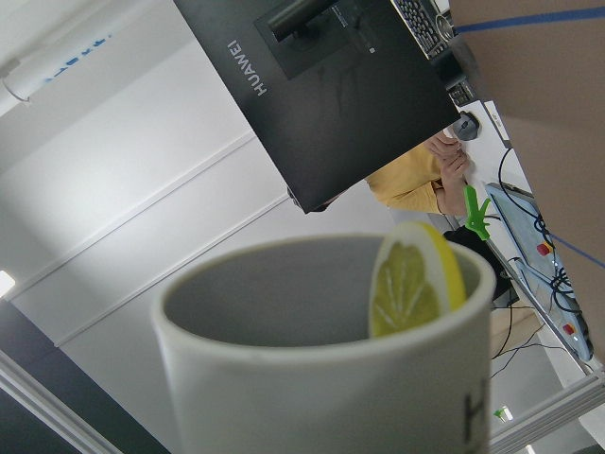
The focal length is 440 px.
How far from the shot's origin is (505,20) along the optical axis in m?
0.524

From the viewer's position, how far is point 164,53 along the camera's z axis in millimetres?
2372

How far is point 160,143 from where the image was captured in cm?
252.7

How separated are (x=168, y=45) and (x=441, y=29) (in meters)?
1.919

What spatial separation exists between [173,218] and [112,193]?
1.227ft

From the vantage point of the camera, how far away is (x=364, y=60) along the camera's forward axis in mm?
746

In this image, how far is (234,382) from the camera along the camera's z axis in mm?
85

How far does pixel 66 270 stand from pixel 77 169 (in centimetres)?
65.6

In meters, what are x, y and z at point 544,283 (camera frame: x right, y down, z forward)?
(0.665, 0.159, 1.204)

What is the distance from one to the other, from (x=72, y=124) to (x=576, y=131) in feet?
8.410

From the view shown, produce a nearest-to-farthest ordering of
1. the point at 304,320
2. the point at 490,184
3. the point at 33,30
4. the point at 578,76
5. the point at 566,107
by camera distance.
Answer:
the point at 304,320 < the point at 578,76 < the point at 566,107 < the point at 490,184 < the point at 33,30

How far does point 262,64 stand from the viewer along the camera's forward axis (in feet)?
2.475

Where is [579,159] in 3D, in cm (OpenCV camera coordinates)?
(35.2, -8.5, 55.8)

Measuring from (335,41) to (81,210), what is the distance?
233.1 cm

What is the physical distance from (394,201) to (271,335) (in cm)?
156.5

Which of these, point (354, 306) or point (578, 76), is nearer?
point (354, 306)

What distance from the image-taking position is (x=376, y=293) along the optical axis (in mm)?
151

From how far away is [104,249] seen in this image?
2.701m

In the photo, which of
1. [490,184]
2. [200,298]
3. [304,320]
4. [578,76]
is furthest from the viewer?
[490,184]

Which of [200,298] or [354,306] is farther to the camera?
[354,306]

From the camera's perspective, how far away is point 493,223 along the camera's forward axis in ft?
4.558

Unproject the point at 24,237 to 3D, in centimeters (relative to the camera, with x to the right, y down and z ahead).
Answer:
(-168.5, 7.4, 262.9)

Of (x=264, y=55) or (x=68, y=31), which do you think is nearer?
(x=264, y=55)
